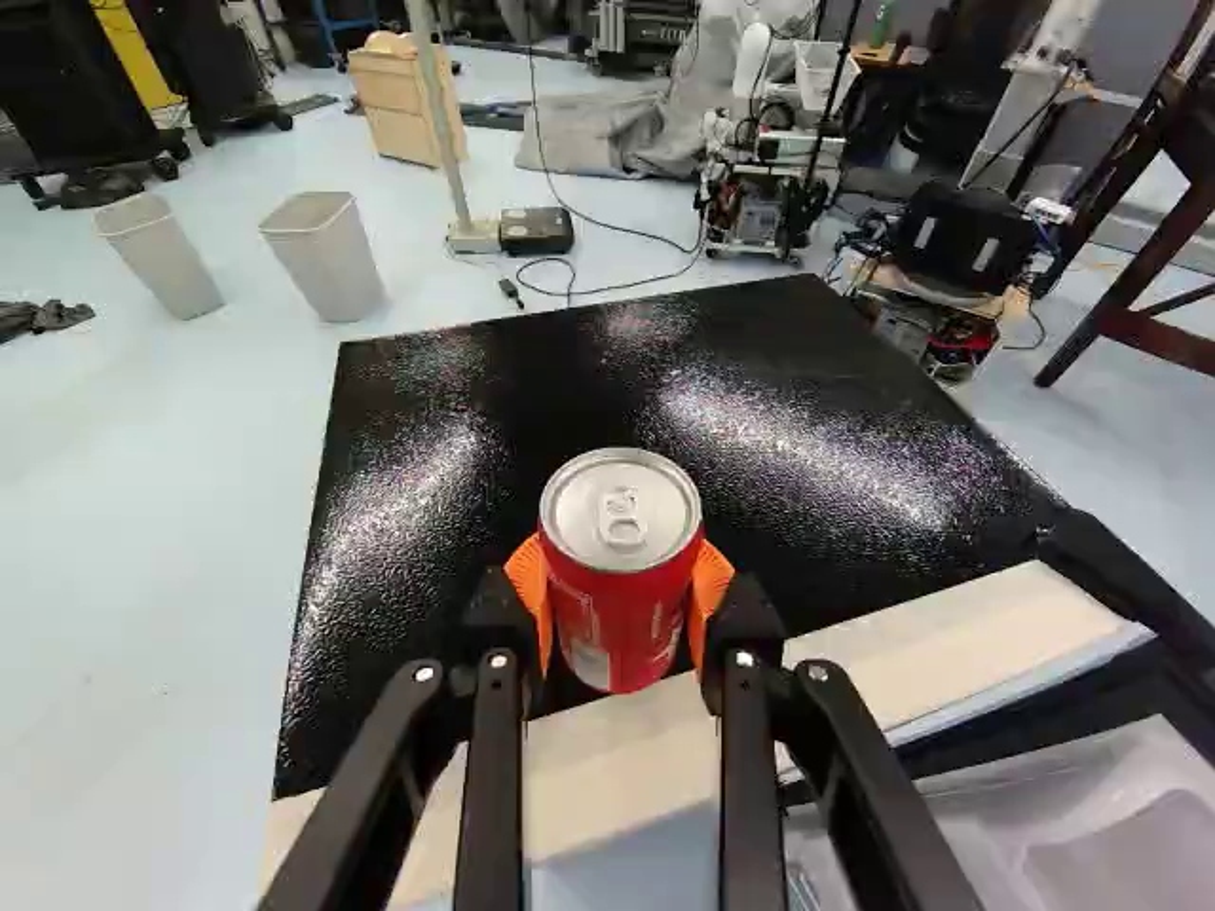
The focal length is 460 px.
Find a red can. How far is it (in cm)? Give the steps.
Location: (619, 623)
Edge pixels: (547, 570), (690, 570)
Size in pixels = 690 - 547 = 143 px
Real size ≈ 5.0 cm
Distance = focal length × real size / size in pixels = 460 × 5.0 / 143 = 16.1 cm
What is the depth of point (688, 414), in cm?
34.4
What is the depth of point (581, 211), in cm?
249.3
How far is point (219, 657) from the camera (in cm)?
97.3
